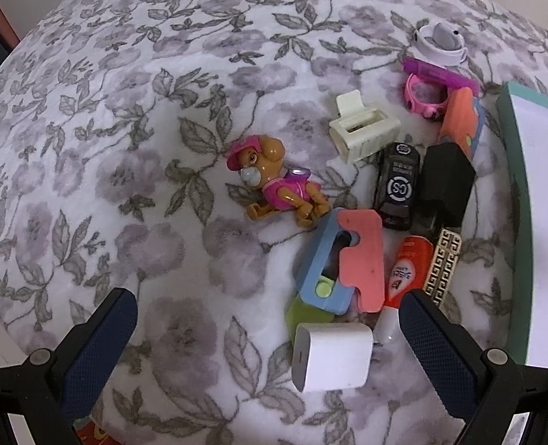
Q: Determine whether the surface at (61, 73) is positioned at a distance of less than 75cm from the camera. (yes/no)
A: Yes
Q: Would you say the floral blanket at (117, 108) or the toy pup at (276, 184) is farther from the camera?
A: floral blanket
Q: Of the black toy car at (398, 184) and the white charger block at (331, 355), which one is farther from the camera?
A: black toy car
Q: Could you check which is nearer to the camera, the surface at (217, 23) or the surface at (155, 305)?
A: surface at (155, 305)
